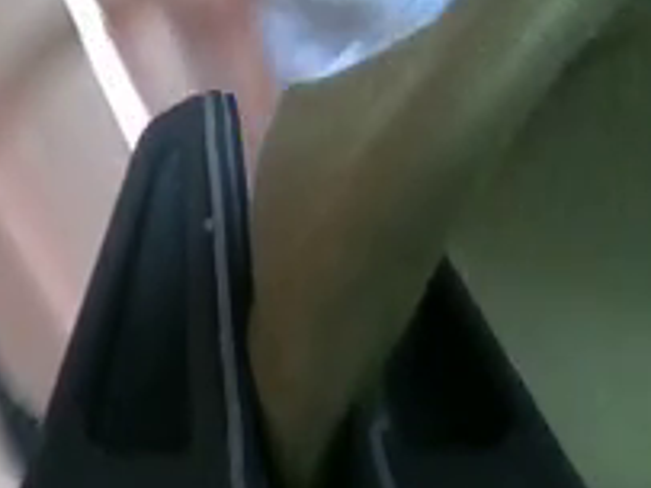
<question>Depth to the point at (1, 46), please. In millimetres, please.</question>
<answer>Maybe 690mm.</answer>
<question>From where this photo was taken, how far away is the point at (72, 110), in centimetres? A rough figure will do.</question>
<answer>About 73cm.</answer>
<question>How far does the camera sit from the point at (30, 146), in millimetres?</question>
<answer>The point at (30, 146) sits about 745mm away.</answer>
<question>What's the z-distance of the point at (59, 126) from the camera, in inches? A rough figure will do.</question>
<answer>The point at (59, 126) sits about 29in away.</answer>
